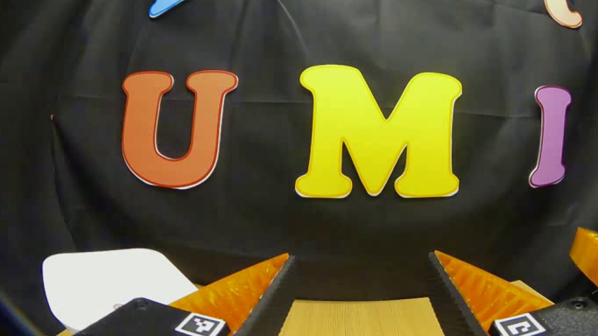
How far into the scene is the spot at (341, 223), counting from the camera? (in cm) 56.1 cm
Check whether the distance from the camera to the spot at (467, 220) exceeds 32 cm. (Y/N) Y
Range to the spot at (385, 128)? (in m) 0.525 m
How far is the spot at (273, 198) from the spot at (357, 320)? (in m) 0.394 m
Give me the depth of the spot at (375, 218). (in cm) 55.2 cm
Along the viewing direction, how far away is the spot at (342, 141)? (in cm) 53.6 cm
